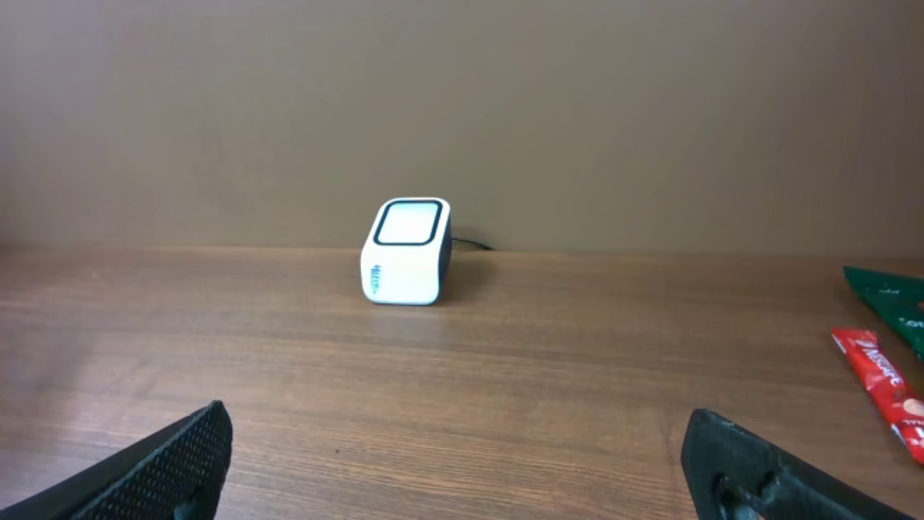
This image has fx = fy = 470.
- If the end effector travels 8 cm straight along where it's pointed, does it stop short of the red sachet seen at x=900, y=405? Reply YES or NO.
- YES
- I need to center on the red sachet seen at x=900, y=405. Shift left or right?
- right
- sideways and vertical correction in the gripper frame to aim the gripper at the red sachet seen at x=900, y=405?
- right by 31.0 cm / down by 15.8 cm
